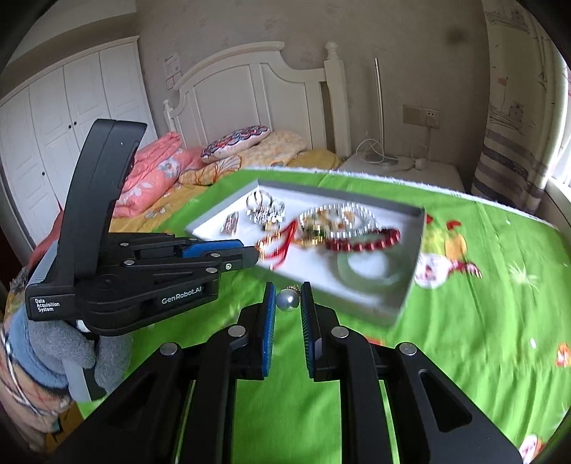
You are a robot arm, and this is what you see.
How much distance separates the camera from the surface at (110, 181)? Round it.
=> The depth is 8 centimeters.
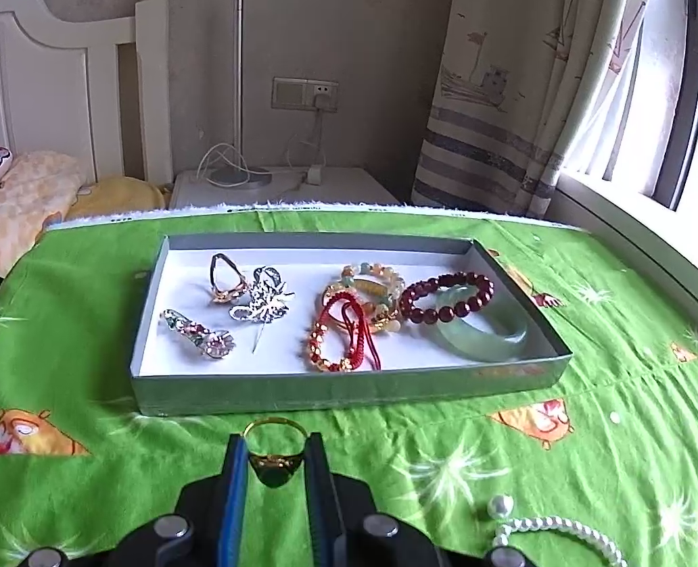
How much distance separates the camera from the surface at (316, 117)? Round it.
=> The depth is 107 centimeters.
